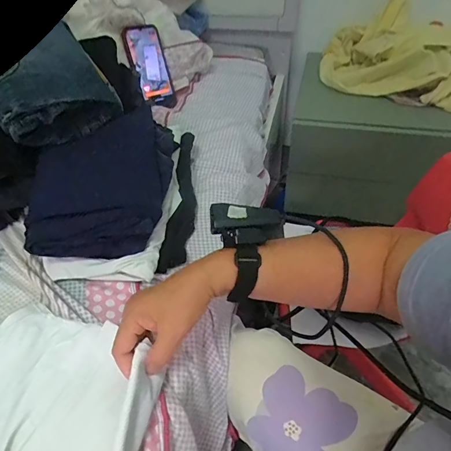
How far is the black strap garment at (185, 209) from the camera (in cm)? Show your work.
Edge pixels: (191, 132), (165, 274)
True size parallel to the image plane ~ 20.7 cm
Size in the image = sqrt((191 - 165)**2 + (274 - 132)**2) = 144 px
Focal length ~ 360 px
Depth = focal length * true size / size in the image = 360 * 20.7 / 144 = 51.8 cm
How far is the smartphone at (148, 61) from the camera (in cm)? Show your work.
Edge pixels: (137, 25), (160, 106)
True size parallel to the image plane ~ 16.0 cm
Size in the image = sqrt((160 - 137)**2 + (106 - 25)**2) = 84 px
Depth = focal length * true size / size in the image = 360 * 16.0 / 84 = 68.6 cm
